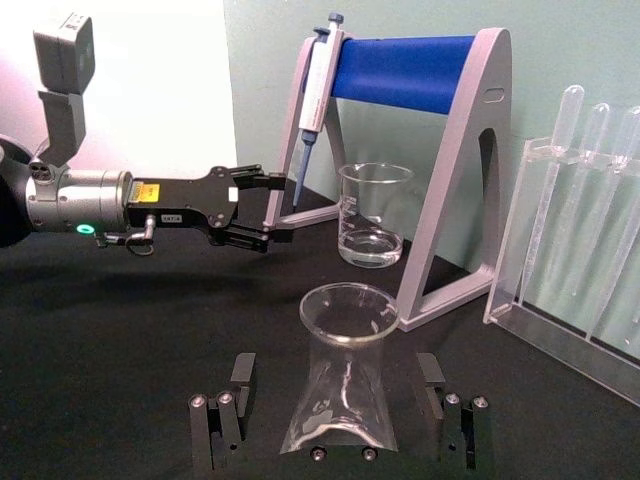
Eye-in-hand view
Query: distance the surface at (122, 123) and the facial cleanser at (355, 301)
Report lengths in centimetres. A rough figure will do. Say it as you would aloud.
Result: facial cleanser not found
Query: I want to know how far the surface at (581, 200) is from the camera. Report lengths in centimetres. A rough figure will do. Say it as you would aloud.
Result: thirty-seven centimetres
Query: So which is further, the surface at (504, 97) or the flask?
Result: the surface at (504, 97)
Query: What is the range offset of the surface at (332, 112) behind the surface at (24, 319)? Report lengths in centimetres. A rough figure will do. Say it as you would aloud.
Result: seventeen centimetres
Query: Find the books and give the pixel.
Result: not in view
